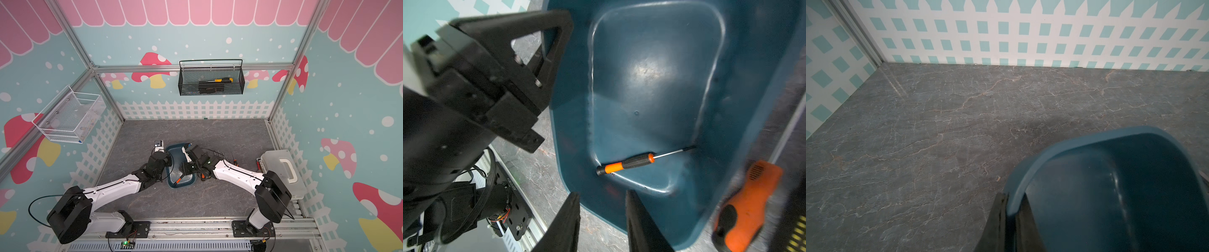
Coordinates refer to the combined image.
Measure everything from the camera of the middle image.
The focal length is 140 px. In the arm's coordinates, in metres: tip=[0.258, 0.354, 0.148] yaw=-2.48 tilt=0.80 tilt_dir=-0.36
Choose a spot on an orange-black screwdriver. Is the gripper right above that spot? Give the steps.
Orange-black screwdriver: at (628, 162)
Going straight down, the gripper lands at: (642, 176)
Error right in the picture ≈ -0.017 m
Error up in the picture ≈ 0.019 m
Picture right, in the arm's axes = (cos(yaw), sin(yaw)) = (cos(-2.48), sin(-2.48)) = (-0.789, -0.614)
Picture up, in the arm's axes = (-sin(yaw), cos(yaw)) = (0.614, -0.789)
Move = error right * picture right + error up * picture up = -0.017 * (-0.789, -0.614) + 0.019 * (0.614, -0.789) = (0.025, -0.005) m
New position = tip + move = (0.258, 0.354) + (0.025, -0.005) = (0.283, 0.349) m
Distance to move = sqrt(0.025^2 + (-0.005)^2) = 0.025 m
Lined up (within 0.02 m)? 0.025 >= 0.02, so no
